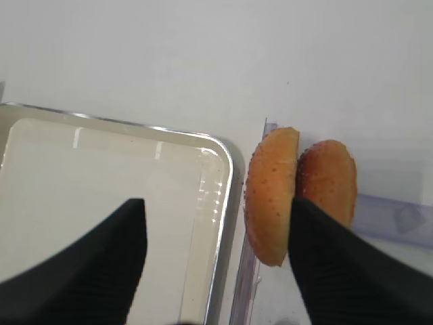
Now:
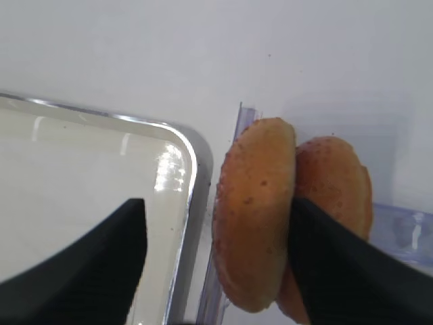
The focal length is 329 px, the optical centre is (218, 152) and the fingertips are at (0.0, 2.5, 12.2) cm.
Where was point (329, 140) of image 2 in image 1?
[328, 141]
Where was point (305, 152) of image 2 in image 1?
[311, 150]
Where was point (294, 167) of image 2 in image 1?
[296, 159]
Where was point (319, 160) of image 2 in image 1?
[320, 155]
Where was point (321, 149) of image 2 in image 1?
[321, 148]
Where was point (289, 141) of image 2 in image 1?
[293, 141]
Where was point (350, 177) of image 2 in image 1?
[340, 165]
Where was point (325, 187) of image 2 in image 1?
[323, 173]
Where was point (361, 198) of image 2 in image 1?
[348, 177]
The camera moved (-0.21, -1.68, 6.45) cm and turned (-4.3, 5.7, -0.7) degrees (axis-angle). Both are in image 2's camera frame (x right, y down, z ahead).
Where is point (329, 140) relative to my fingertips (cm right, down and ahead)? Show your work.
Same point in image 1: (328, 141)
Lens distortion: small
Without the rotation = (328, 141) rotated by (4.3, -5.7, 0.7) degrees = (293, 118)
Parallax in x = 293 − 329 = -36 px
Pixels from centre = 293 − 218 = 75 px
Depth = (focal length × move right − pixels from centre × move ahead) ÷ parallax = (329 × (-0.21) − 75 × 6.45) ÷ (-36) = (-69.09 − 483.75) ÷ (-36) = -552.84 ÷ (-36) = 15.4 cm
Right of the camera = (x − centre x) × depth ÷ focal length = (329 − 218) × 15.4 ÷ 329 = 5.2 cm
Down from the camera = (y − centre y) × depth ÷ focal length = (140 − 152) × 15.4 ÷ 329 = -0.6 cm
Offset = (right, down, depth) − fingertips = (5.2, -0.6, 15.4) − (0.0, 2.5, 12.2) = (5.2, -3.1, 3.2) cm
Would the fingertips close on that exact spot? no
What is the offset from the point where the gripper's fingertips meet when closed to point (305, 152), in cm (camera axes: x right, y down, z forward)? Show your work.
Same point in image 1: (311, 150)
Lens distortion: small
Without the rotation = (311, 150) rotated by (4.3, -5.7, 0.7) degrees = (277, 126)
Parallax in x = 277 − 305 = -28 px
Pixels from centre = 277 − 218 = 59 px
Depth = (focal length × move right − pixels from centre × move ahead) ÷ parallax = (329 × (-0.21) − 59 × 6.45) ÷ (-28) = (-69.09 − 380.55) ÷ (-28) = -449.64 ÷ (-28) = 16.1 cm
Right of the camera = (x − centre x) × depth ÷ focal length = (305 − 218) × 16.1 ÷ 329 = 4.3 cm
Down from the camera = (y − centre y) × depth ÷ focal length = (152 − 152) × 16.1 ÷ 329 = 0.0 cm
Offset = (right, down, depth) − fingertips = (4.3, 0.0, 16.1) − (0.0, 2.5, 12.2) = (4.3, -2.5, 3.9) cm
Would the fingertips close on that exact spot? no
